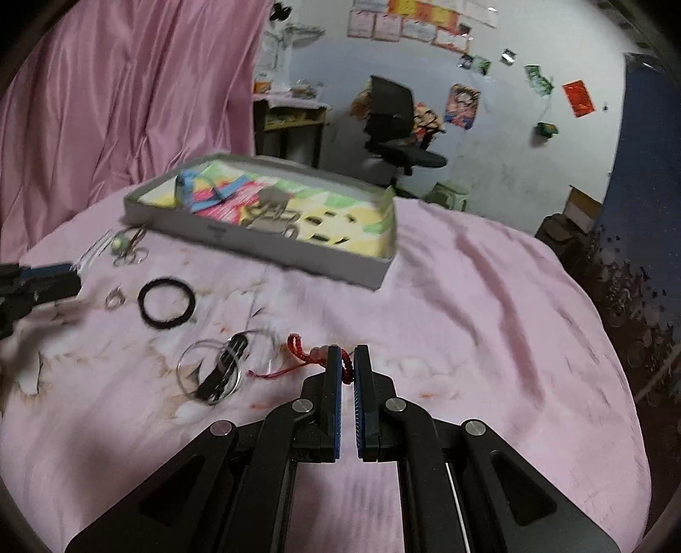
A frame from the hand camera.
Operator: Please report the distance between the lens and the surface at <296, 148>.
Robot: Close to 1944mm.
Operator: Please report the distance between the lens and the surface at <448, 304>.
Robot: Close to 255mm.
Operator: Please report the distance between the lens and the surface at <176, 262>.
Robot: Close to 224mm.
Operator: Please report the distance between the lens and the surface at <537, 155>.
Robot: Close to 1540mm.
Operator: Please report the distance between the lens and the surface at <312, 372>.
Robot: Close to 163mm.
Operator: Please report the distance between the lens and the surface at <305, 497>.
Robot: Close to 96mm.
